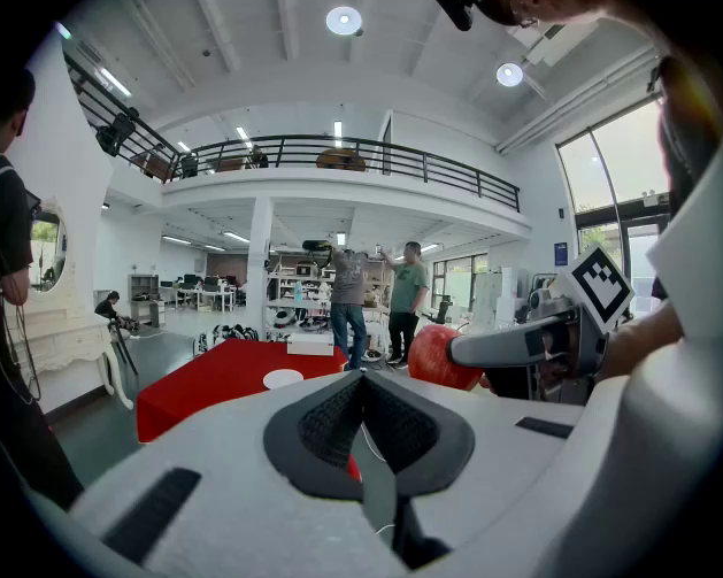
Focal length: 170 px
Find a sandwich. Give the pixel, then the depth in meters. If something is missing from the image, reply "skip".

skip

